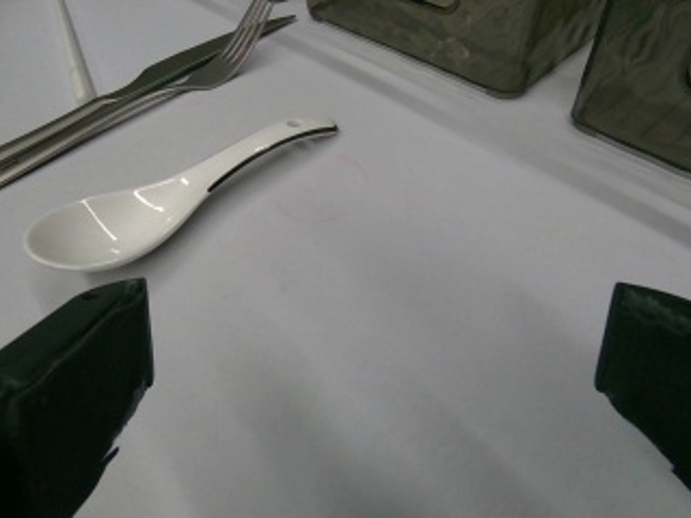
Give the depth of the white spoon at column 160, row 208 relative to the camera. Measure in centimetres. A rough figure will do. 19cm
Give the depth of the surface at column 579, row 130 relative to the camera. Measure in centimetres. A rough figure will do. 20cm
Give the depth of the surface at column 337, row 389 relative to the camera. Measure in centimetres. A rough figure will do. 14cm
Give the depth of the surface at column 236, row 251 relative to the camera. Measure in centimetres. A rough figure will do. 18cm
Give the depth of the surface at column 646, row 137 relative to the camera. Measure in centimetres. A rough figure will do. 18cm
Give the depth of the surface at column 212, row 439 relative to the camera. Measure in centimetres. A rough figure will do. 14cm
